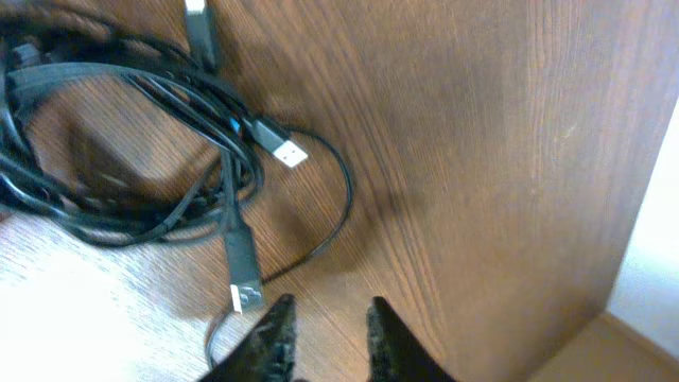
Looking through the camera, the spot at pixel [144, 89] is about 14cm away.
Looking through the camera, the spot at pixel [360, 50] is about 19cm away.
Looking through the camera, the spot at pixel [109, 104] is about 14cm away.
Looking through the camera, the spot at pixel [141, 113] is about 15cm away.
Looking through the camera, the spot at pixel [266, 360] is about 6cm away.
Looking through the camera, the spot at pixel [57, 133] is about 14cm away.
